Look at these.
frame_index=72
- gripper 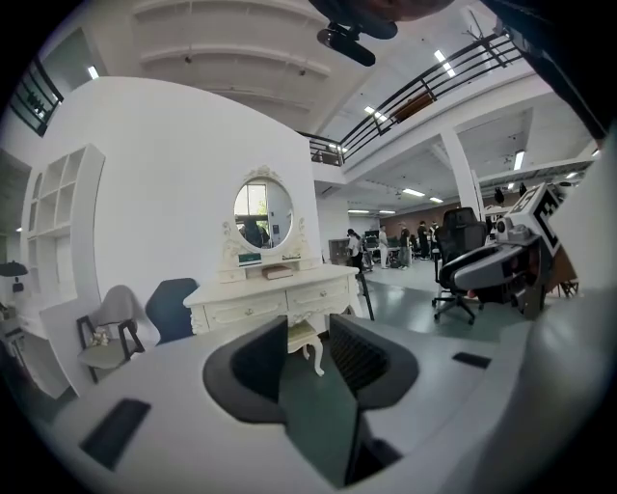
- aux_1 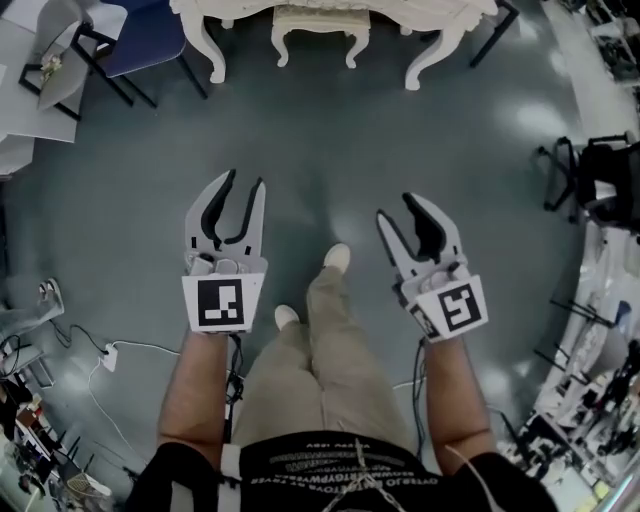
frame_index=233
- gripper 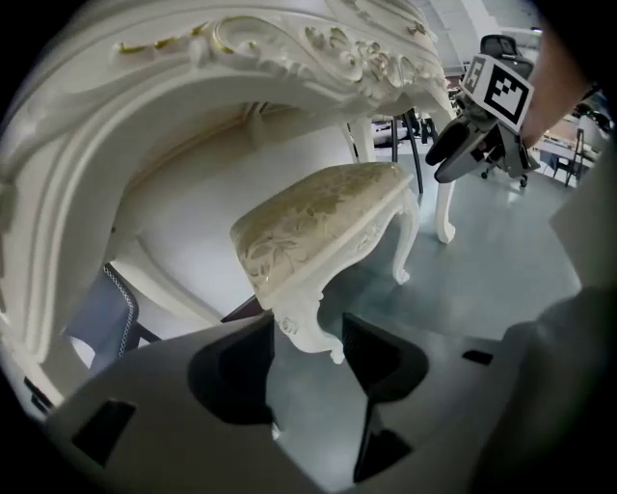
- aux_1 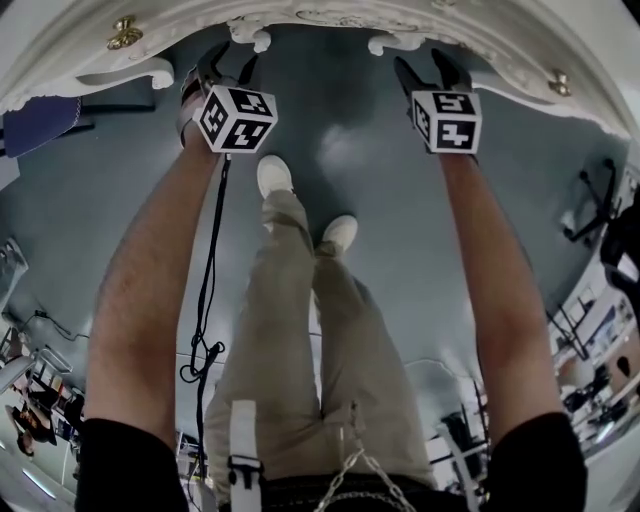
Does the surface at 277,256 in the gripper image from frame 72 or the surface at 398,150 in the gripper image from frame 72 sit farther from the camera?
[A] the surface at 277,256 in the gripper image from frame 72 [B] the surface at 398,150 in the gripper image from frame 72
B
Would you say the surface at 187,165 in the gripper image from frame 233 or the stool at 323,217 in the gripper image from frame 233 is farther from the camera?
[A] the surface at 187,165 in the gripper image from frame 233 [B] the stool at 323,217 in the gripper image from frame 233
A
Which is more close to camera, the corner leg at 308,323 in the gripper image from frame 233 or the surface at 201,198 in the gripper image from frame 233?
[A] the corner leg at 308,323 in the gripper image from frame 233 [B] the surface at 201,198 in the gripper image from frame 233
A
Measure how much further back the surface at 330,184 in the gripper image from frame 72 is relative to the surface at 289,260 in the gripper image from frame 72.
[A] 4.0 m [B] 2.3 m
B
